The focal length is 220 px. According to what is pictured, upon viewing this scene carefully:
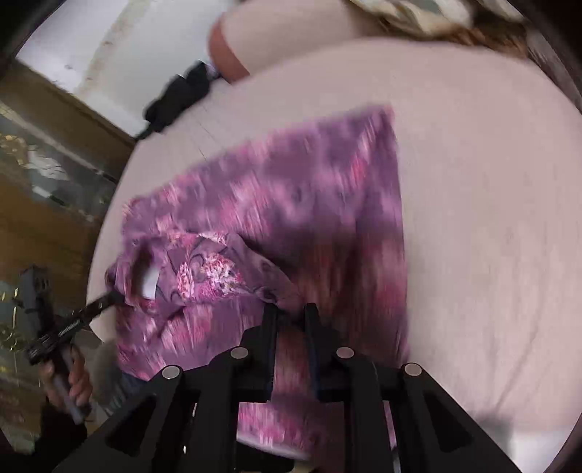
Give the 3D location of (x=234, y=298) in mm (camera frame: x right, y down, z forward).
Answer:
(-40, 36, 163)

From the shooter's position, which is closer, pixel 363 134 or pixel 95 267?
pixel 363 134

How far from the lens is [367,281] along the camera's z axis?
0.489 feet

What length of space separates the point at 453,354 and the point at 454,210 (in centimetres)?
10.2

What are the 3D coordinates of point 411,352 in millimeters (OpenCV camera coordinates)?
(81, 67, 120)

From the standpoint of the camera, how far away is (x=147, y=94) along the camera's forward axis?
90.6cm

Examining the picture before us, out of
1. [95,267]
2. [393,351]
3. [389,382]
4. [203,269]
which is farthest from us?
[95,267]

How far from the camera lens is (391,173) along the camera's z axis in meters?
0.170

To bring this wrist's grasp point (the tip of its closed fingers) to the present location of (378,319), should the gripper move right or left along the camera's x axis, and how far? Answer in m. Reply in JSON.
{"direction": "right", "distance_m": 0.059}

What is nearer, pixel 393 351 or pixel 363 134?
pixel 393 351

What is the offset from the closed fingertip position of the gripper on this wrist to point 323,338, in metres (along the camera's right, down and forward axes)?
(0.015, 0.002, -0.037)

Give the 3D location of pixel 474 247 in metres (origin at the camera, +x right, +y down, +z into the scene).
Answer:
(0.130, -0.001, 0.116)

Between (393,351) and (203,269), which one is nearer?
(393,351)

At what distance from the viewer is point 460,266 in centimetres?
11.9

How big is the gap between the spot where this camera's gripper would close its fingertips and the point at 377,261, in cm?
7.2

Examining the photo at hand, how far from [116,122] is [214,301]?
1689 mm

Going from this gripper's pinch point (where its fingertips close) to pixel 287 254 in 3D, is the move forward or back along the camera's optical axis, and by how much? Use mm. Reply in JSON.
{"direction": "forward", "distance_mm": 60}

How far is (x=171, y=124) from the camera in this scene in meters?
0.619

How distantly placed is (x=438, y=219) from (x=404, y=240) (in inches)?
1.26

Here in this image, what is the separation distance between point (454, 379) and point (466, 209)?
12.0cm

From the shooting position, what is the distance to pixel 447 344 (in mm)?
109

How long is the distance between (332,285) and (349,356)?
87mm

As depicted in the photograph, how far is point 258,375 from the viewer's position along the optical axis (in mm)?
74

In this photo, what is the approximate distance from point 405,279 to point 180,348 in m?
0.195

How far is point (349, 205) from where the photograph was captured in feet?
0.582

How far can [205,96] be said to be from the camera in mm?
579

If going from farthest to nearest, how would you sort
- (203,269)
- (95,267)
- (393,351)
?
(95,267)
(203,269)
(393,351)
